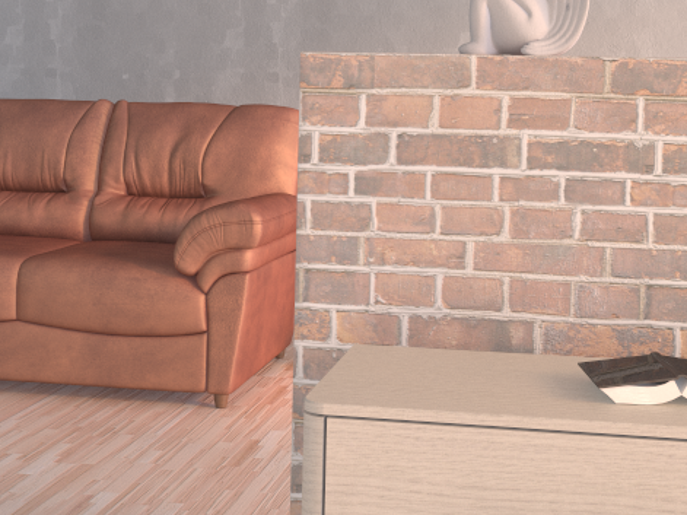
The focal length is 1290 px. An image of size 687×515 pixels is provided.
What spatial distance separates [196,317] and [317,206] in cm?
211

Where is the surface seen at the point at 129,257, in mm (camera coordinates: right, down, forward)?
(-700, -2, 4240)

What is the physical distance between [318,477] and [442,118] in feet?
2.09

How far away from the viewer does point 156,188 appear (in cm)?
483

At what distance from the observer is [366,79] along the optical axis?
2.00 metres

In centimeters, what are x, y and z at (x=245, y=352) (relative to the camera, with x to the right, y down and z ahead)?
(-31, 30, 419)

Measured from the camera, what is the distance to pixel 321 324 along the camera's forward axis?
2.06m

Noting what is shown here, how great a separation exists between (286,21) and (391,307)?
385 centimetres

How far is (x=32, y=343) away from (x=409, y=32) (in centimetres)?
228

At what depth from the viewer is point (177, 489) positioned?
3299mm

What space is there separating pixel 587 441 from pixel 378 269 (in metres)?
0.57

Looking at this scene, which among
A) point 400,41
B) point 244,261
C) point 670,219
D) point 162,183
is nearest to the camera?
point 670,219

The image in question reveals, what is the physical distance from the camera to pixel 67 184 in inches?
191

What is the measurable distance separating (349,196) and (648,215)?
46cm

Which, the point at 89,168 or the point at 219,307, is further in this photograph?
the point at 89,168

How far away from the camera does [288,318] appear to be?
4.79 meters

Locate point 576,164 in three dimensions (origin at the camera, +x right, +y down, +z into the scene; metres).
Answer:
(0.35, -0.14, 1.96)

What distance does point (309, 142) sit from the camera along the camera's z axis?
2.03m

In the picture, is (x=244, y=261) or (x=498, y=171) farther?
(x=244, y=261)

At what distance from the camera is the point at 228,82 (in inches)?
228

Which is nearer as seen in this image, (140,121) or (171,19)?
(140,121)

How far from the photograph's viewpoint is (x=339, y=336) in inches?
80.9

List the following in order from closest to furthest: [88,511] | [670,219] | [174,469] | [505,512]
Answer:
[505,512] < [670,219] < [88,511] < [174,469]
